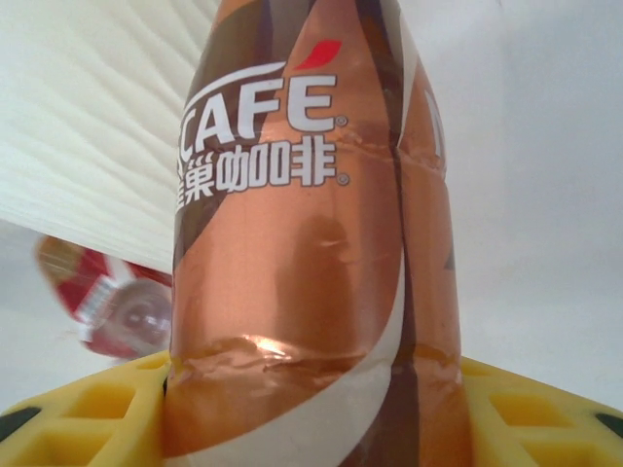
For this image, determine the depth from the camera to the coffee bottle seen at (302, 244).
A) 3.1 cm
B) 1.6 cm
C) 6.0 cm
C
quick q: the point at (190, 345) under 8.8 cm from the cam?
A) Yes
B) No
A
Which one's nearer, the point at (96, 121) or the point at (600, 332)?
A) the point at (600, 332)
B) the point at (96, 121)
B
